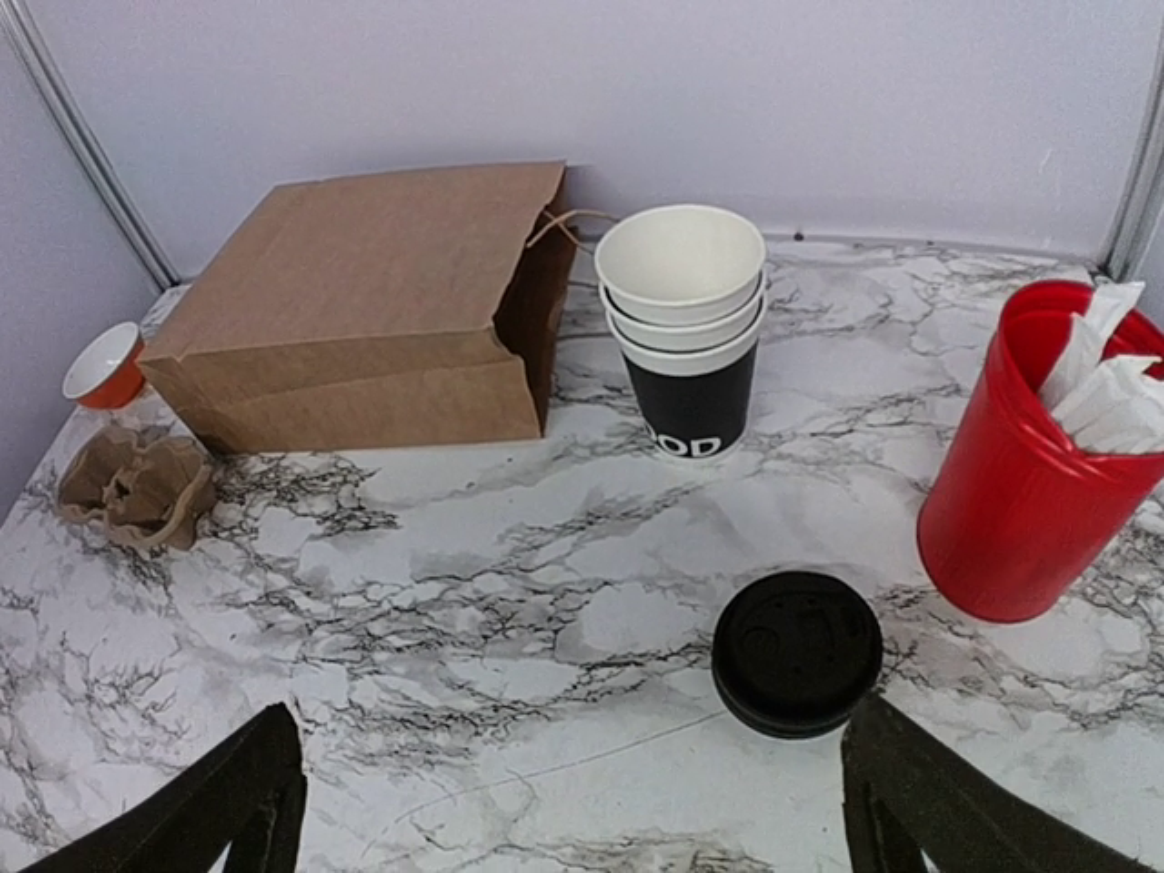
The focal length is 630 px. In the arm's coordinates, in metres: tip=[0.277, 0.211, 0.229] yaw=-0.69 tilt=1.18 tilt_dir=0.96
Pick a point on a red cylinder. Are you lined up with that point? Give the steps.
Red cylinder: at (1021, 510)
Going straight down, the gripper lands at: (663, 835)
Error right in the image ≈ 0.175 m
Error up in the image ≈ 0.095 m
Image right, in the arm's axes = (cos(yaw), sin(yaw)) = (cos(-0.69), sin(-0.69)) = (0.771, -0.637)
Image up, in the arm's axes = (-sin(yaw), cos(yaw)) = (0.637, 0.771)
Move = error right × image right + error up × image up = 0.175 × (0.771, -0.637) + 0.095 × (0.637, 0.771) = (0.195, -0.038) m
New position = tip + move = (0.277, 0.211) + (0.195, -0.038) = (0.472, 0.173) m
Distance to move = √(0.195² + (-0.038)²) = 0.199 m
Lined up (within 0.02 m)? 0.199 ≥ 0.02, so no
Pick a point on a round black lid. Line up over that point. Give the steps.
Round black lid: at (797, 635)
Going straight down, the gripper lands at: (663, 835)
Error right in the image ≈ 0.074 m
Error up in the image ≈ 0.086 m
Image right, in the arm's axes = (cos(yaw), sin(yaw)) = (cos(-0.69), sin(-0.69)) = (0.771, -0.637)
Image up, in the arm's axes = (-sin(yaw), cos(yaw)) = (0.637, 0.771)
Move = error right × image right + error up × image up = 0.074 × (0.771, -0.637) + 0.086 × (0.637, 0.771) = (0.112, 0.019) m
New position = tip + move = (0.277, 0.211) + (0.112, 0.019) = (0.389, 0.230) m
Distance to move = √(0.112² + 0.019²) = 0.114 m
Already lined up (within 0.02 m)? 0.114 ≥ 0.02, so no
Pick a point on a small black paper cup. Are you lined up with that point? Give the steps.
Small black paper cup: at (693, 395)
Going straight down, the gripper lands at: (663, 835)
Error right in the image ≈ 0.041 m
Error up in the image ≈ 0.209 m
Image right, in the arm's axes = (cos(yaw), sin(yaw)) = (cos(-0.69), sin(-0.69)) = (0.771, -0.637)
Image up, in the arm's axes = (-sin(yaw), cos(yaw)) = (0.637, 0.771)
Move = error right × image right + error up × image up = 0.041 × (0.771, -0.637) + 0.209 × (0.637, 0.771) = (0.165, 0.135) m
New position = tip + move = (0.277, 0.211) + (0.165, 0.135) = (0.442, 0.346) m
Distance to move = √(0.165² + 0.135²) = 0.213 m
Lined up (within 0.02 m)? 0.213 ≥ 0.02, so no
